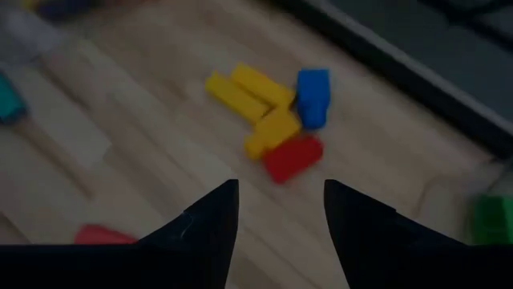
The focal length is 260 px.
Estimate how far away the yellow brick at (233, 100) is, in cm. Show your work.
Physical span ≈ 2.3 cm
Opposite edges: (230, 106), (241, 89)
Apparent span = √((241 - 230)² + (106 - 89)²) = 20 px
Depth = focal length · physical span / apparent span = 260 · 2.3 / 20 = 29.9 cm
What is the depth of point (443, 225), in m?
0.26
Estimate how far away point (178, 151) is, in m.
0.29
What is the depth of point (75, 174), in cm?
29.2
